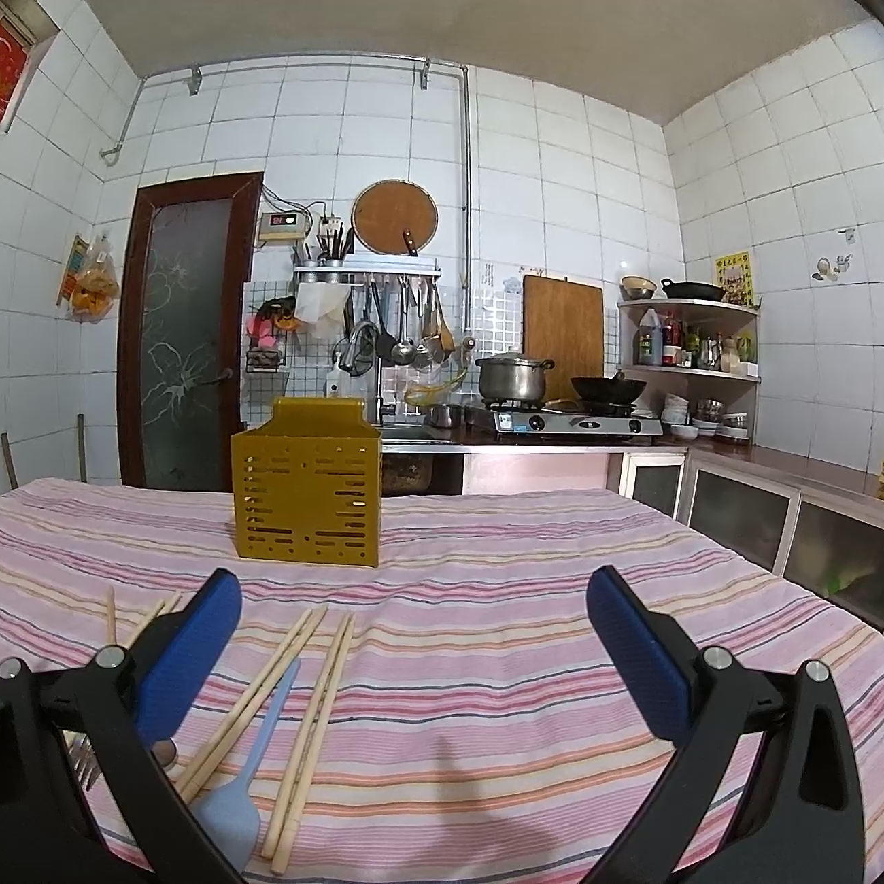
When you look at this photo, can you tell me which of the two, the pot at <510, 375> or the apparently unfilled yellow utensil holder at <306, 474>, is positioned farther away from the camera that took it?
The pot is the farther one.
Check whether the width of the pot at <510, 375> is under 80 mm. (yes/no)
no
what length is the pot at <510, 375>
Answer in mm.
My estimate is 235 mm.
